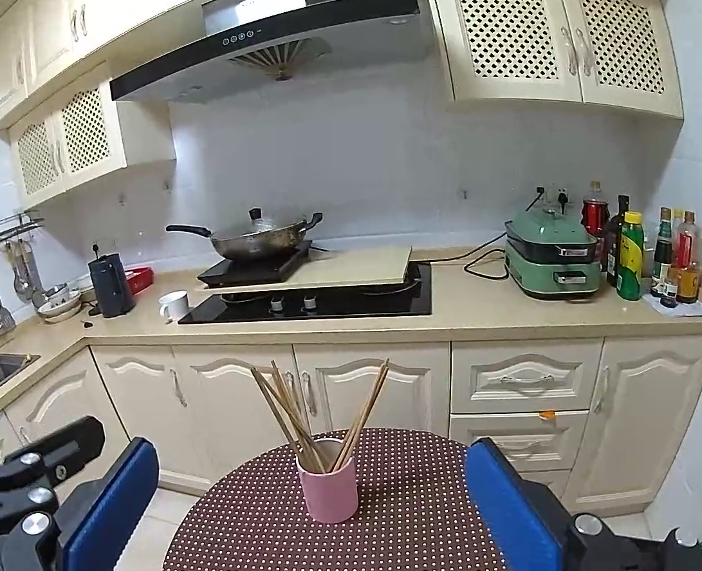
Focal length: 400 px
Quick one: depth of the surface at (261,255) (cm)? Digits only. 115.7
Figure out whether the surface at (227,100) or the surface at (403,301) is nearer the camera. surface at (403,301)
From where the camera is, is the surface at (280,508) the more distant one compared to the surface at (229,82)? no
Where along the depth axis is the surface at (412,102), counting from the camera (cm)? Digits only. 124.2
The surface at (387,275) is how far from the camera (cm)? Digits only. 103.3
